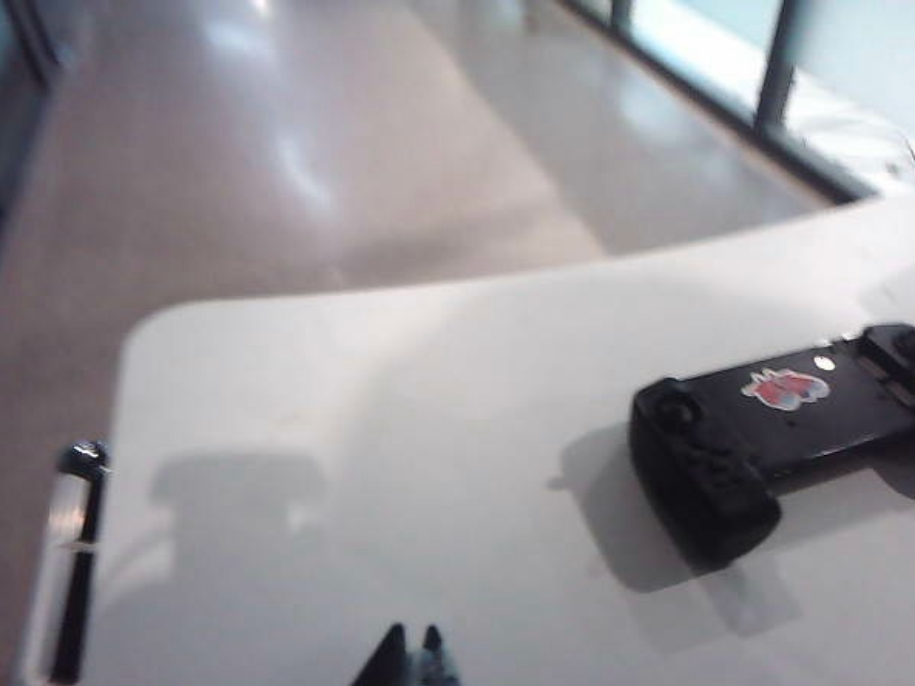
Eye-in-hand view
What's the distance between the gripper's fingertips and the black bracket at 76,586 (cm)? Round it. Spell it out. thirty-nine centimetres
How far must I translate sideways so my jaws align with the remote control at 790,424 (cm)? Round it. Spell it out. nineteen centimetres to the right
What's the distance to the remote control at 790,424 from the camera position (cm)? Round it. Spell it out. forty-one centimetres
